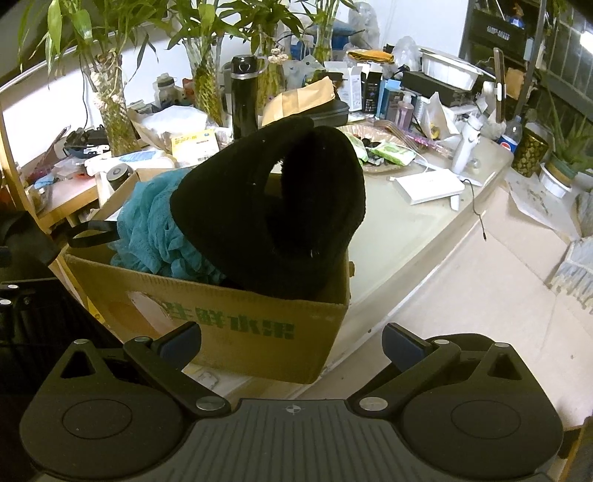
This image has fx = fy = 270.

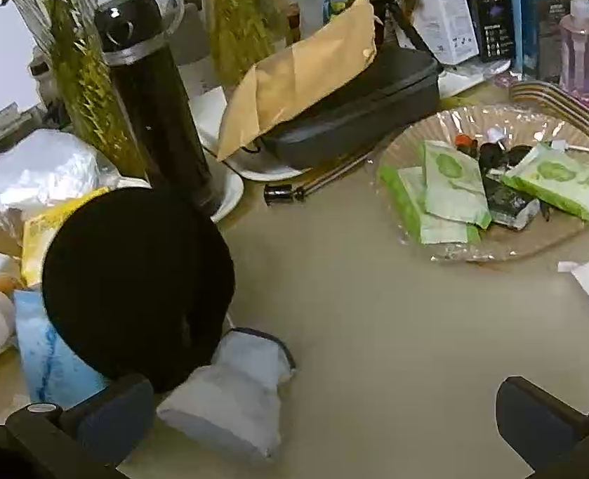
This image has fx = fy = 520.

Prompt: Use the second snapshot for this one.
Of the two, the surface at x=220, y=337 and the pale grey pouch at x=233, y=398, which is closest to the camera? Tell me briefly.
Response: It looks like the pale grey pouch at x=233, y=398 is nearer.

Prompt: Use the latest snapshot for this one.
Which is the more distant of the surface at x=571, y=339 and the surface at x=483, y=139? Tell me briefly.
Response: The surface at x=483, y=139 is deeper.

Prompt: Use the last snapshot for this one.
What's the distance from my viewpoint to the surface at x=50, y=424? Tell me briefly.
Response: Around 0.087 metres.

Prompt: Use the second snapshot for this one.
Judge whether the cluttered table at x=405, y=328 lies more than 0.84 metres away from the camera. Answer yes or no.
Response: No

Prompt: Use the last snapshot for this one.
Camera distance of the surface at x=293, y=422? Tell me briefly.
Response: That's 0.349 metres.

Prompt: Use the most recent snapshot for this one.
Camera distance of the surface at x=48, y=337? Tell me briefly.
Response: Somewhere near 0.340 metres.

